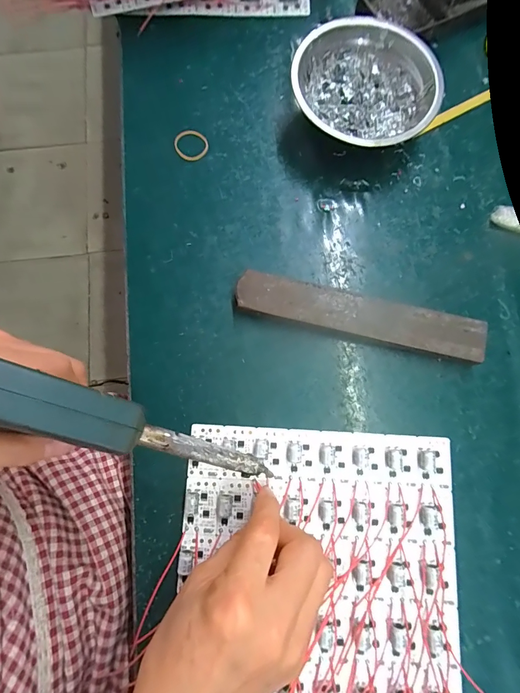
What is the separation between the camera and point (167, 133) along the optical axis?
1.055 ft

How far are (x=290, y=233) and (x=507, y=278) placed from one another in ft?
0.628

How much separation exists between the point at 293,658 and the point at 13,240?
1.332 meters

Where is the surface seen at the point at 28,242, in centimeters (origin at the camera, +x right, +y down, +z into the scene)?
(-73.6, -33.2, 110.3)

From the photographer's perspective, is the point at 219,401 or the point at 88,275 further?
the point at 88,275

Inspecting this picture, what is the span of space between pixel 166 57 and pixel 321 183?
0.203 metres

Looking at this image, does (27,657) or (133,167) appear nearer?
(27,657)

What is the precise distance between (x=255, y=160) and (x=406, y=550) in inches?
13.70

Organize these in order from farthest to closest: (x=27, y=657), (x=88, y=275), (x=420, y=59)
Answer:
1. (x=88, y=275)
2. (x=420, y=59)
3. (x=27, y=657)

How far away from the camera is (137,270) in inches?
11.69

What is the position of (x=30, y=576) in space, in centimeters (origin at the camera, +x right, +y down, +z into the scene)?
(-17.9, 18.0, 27.1)

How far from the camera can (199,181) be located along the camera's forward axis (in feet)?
1.039

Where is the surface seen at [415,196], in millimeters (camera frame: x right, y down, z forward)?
(141, -136, 315)

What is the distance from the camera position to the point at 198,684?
0.563 ft

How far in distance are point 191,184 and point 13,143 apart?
1262mm

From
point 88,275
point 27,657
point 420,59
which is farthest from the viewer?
point 88,275

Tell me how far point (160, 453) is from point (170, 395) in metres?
0.045

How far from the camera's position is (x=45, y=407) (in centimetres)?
16.1

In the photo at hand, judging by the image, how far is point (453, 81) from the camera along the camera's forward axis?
0.336 meters

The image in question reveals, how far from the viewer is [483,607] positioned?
0.255m

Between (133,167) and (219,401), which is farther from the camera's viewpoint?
(133,167)

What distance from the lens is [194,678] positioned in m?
0.172

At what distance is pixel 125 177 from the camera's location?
0.315 metres
